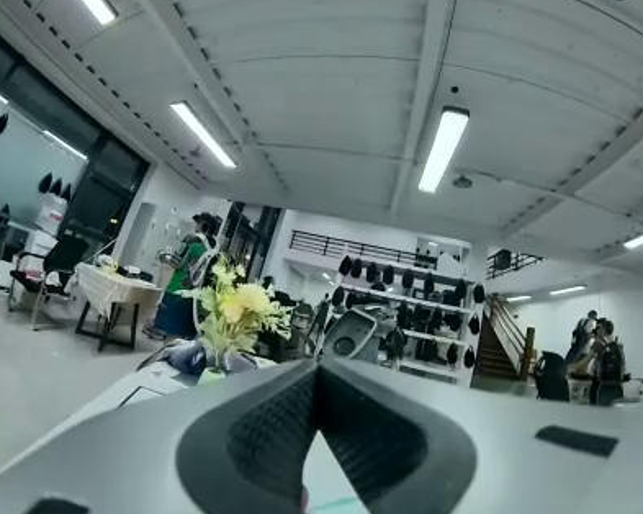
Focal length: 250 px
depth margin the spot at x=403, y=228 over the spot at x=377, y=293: 0.7 meters
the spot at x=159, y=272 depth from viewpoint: 3.5 meters
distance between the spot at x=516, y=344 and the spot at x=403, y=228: 4.1 meters
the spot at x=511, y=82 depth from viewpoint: 1.3 meters
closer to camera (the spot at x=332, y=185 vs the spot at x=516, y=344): the spot at x=332, y=185
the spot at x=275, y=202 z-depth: 4.2 meters
